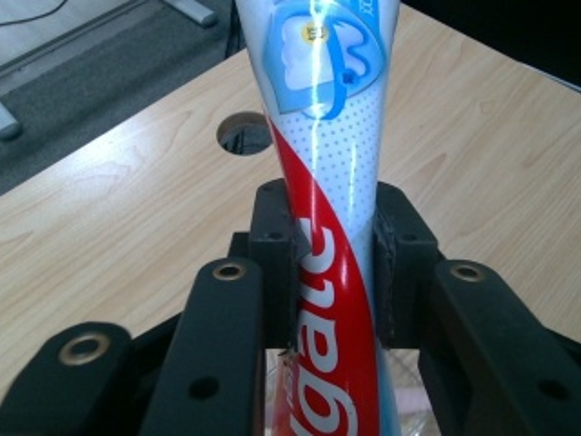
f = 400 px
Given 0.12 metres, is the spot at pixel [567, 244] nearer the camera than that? No
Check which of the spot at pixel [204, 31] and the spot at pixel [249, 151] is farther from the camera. The farther one is the spot at pixel [204, 31].
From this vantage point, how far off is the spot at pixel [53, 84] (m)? 1.276 metres, roughly.
